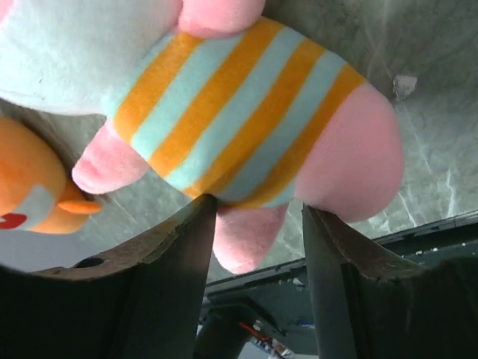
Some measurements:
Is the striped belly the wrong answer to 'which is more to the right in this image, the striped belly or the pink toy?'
No.
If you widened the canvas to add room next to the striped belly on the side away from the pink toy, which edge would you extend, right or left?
Right.
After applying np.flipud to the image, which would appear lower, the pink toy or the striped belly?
The pink toy.
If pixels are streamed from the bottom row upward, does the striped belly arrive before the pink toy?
Yes.
